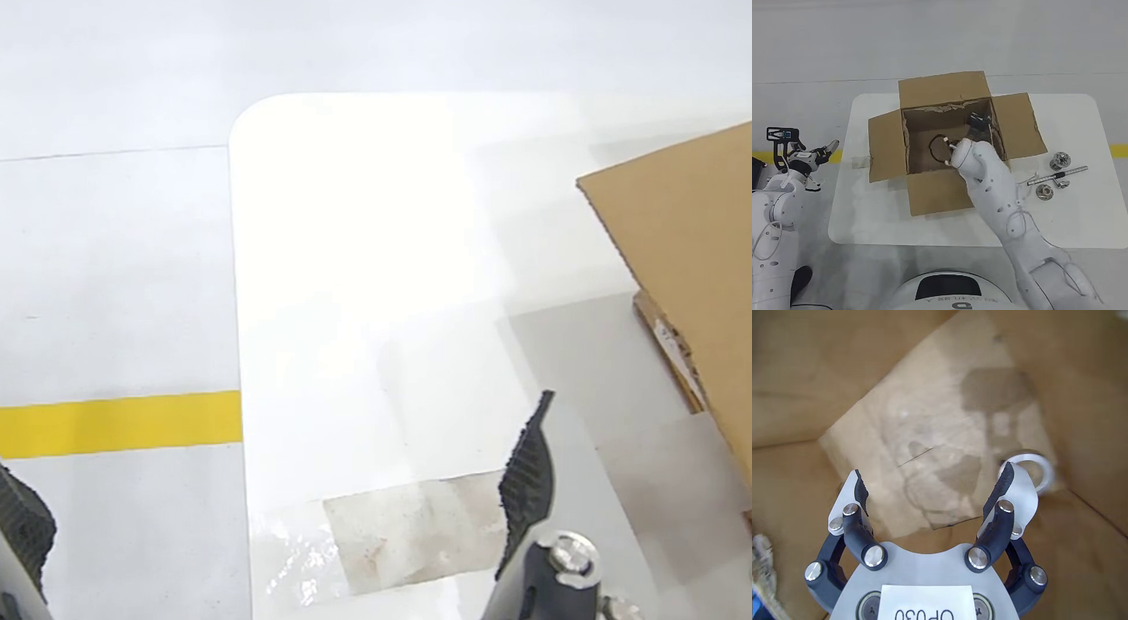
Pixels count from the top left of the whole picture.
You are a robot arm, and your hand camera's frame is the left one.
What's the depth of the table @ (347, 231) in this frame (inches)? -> The depth is 37.7 inches.
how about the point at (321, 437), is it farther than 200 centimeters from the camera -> No.
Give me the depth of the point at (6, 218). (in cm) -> Roughly 105.9 centimeters.
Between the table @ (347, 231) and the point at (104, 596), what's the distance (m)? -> I get 0.699 meters.
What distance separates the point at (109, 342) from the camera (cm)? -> Looks like 96.9 centimeters.
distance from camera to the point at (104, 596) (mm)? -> It's about 754 millimeters away.
